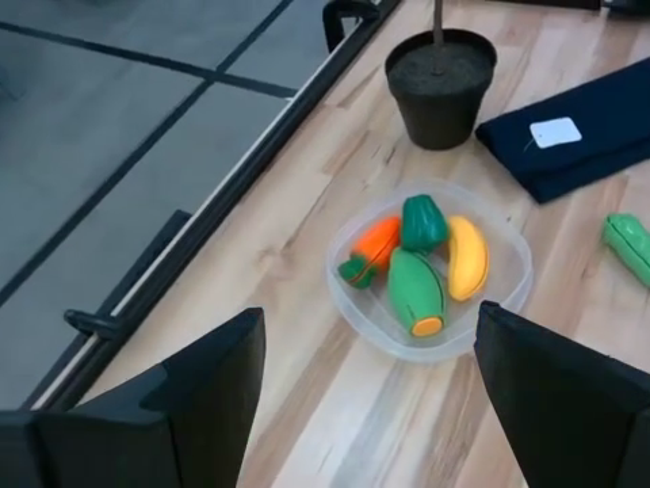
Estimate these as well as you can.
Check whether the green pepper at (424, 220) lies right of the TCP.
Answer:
Yes
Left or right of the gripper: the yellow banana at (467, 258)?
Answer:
Right.
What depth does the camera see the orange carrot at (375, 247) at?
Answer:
17.2 inches, roughly.
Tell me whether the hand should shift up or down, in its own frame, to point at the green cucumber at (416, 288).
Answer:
The gripper should go down.
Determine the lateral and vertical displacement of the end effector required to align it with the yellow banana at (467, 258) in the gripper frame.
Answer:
In the gripper's own frame, pointing the fingers straight at the yellow banana at (467, 258) calls for a shift of 4.8 inches right and 3.7 inches down.
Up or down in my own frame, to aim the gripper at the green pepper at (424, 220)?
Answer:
To aim directly at the green pepper at (424, 220), the end effector must shift, in its own frame, down.
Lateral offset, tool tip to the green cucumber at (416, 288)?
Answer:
2.8 inches right, roughly.
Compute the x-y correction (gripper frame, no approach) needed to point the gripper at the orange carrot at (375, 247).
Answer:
Move the gripper 1.5 inches right and 3.7 inches down.
